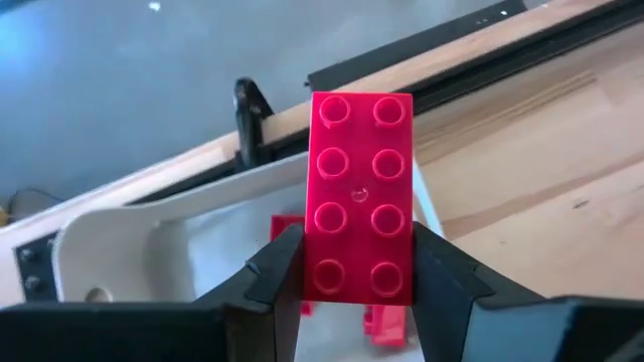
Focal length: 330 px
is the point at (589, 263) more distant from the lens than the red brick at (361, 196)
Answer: Yes
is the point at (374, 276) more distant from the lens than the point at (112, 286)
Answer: No
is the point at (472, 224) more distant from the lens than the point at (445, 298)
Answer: Yes
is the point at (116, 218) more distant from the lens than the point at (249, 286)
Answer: Yes
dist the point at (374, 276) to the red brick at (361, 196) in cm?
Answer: 2.3
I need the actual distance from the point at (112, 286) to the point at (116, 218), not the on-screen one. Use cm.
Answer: 4.3
